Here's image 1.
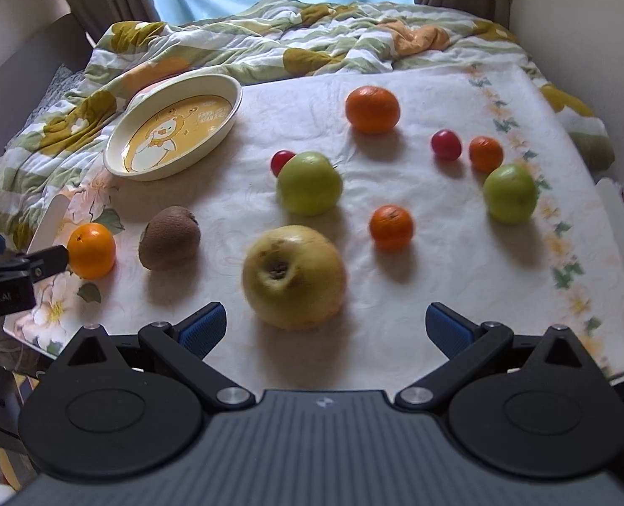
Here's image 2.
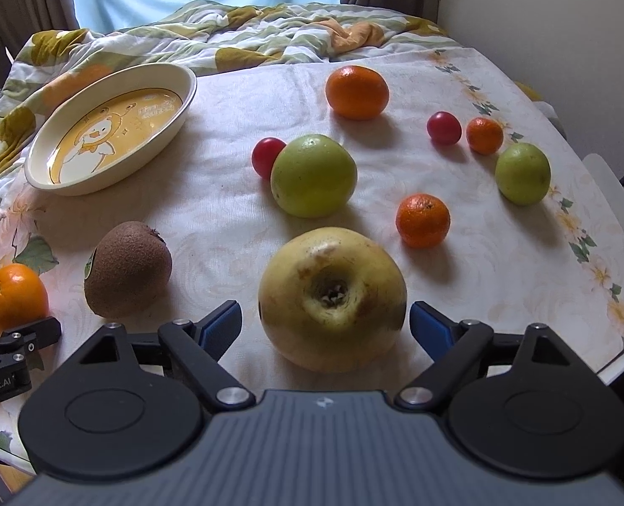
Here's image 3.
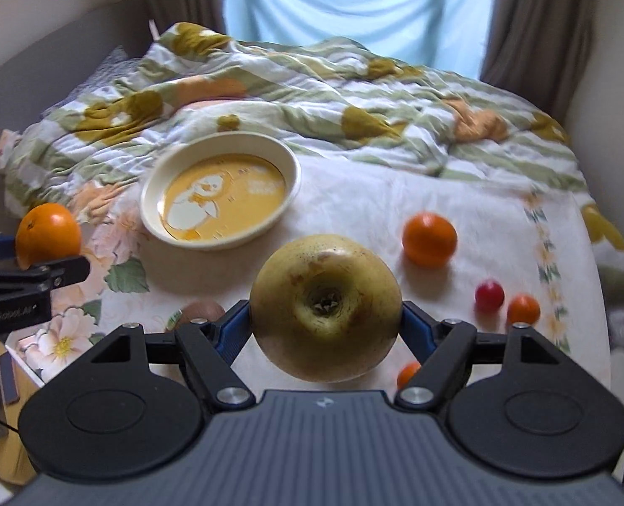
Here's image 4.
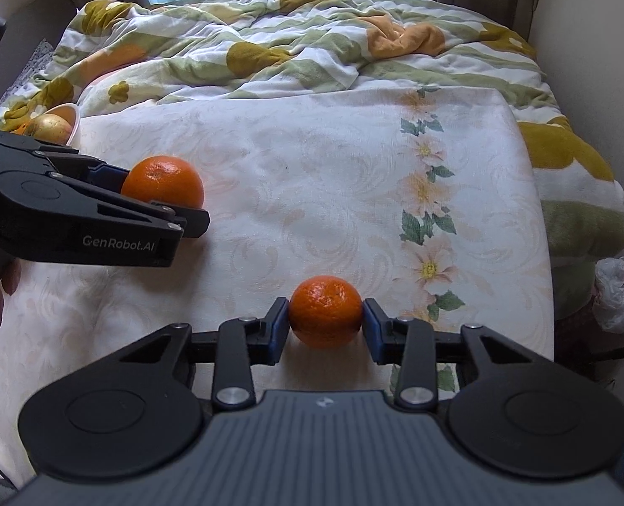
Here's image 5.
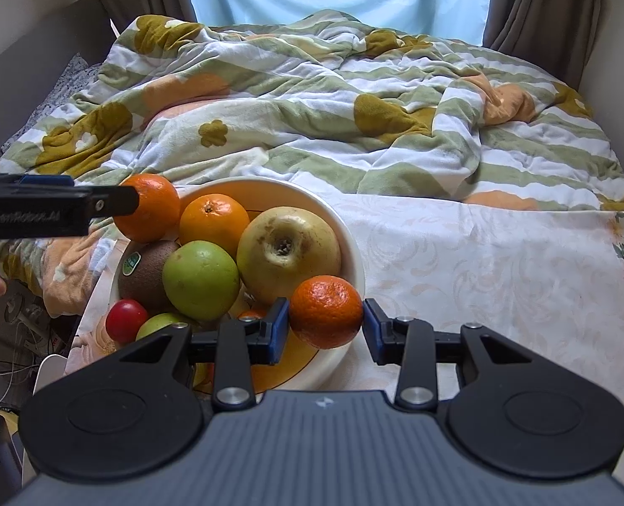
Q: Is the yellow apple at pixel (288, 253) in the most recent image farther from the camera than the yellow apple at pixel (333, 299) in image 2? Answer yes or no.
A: yes
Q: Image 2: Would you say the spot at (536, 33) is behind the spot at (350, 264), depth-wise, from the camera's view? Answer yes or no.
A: yes
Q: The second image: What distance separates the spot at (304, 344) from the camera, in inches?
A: approximately 4.8 inches
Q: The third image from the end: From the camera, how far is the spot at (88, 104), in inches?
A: approximately 29.7 inches
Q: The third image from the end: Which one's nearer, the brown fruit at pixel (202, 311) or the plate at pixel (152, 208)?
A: the brown fruit
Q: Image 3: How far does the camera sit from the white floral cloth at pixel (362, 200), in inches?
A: approximately 14.2 inches
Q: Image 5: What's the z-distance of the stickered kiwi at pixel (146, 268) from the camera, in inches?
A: approximately 8.0 inches
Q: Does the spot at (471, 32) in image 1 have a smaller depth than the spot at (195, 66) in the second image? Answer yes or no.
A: no
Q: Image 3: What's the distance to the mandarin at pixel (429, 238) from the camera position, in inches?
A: approximately 11.1 inches
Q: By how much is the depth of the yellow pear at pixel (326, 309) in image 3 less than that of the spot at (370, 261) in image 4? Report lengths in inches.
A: 2.6 inches
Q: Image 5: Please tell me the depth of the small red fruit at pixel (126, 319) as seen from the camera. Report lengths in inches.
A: approximately 7.3 inches
